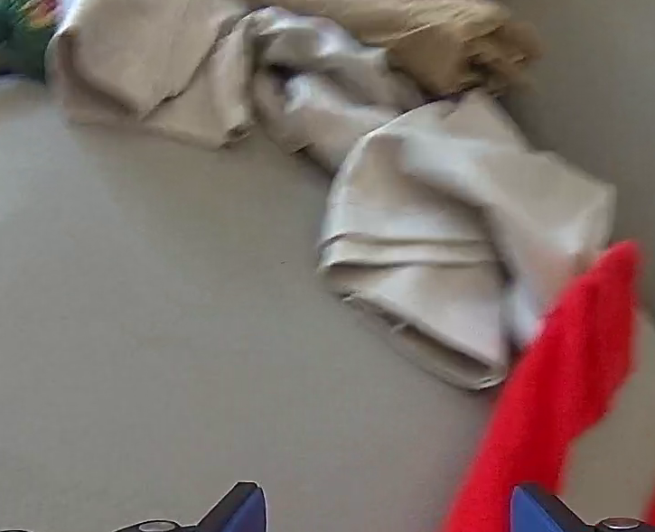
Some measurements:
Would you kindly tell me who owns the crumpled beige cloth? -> I'm afraid the photo can't show who owns the beige cloth.
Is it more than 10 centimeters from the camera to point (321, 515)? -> Yes.
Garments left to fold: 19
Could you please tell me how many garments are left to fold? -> 19 garments
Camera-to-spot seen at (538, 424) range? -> 26.3 centimeters.
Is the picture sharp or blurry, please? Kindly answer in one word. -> Blurry
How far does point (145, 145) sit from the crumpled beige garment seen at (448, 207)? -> 14.5 centimeters.
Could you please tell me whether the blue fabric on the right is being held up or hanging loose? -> The fabric on the right is red, not blue.
